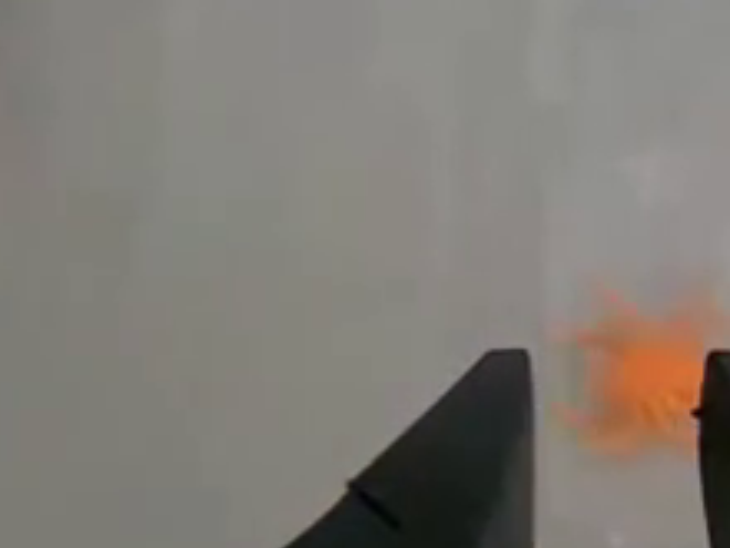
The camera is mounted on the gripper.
- How far apart are point [426, 51] and point [688, 459] in real space, point to point (centimeters)?
- 9.3 centimetres.
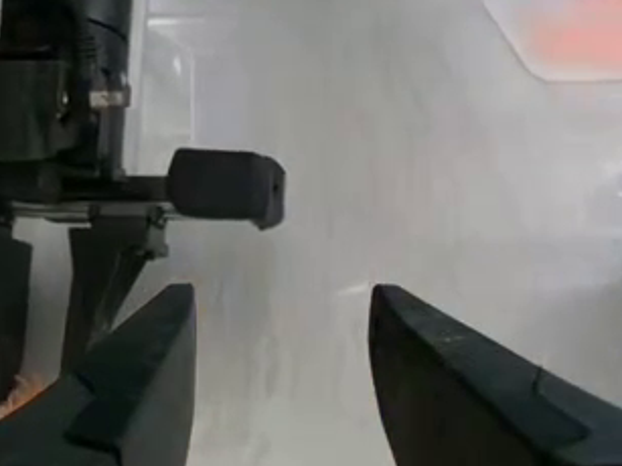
- How far apart are point [594, 379] and point [365, 238] in real space, point to point (centimeters)?
- 12.0 centimetres.
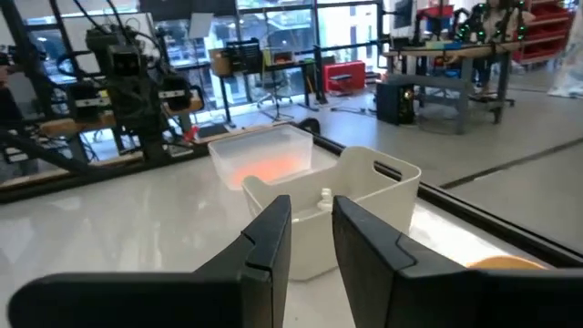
- How far apart are point [26, 273] and point [146, 268] in real space, point to point (centimeters)?
- 16.0 centimetres.
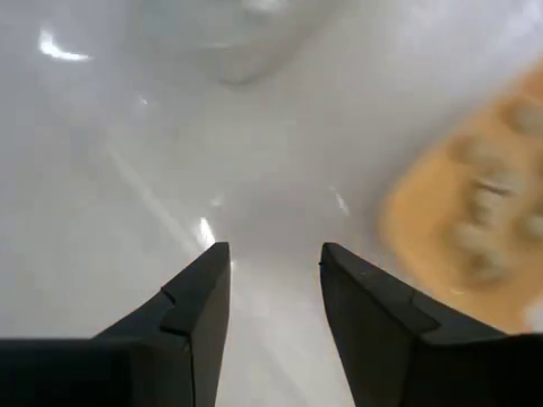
- How far apart are point [431, 61] and point [63, 191] in real space, point to point (centimeters)?
- 27.4 centimetres.
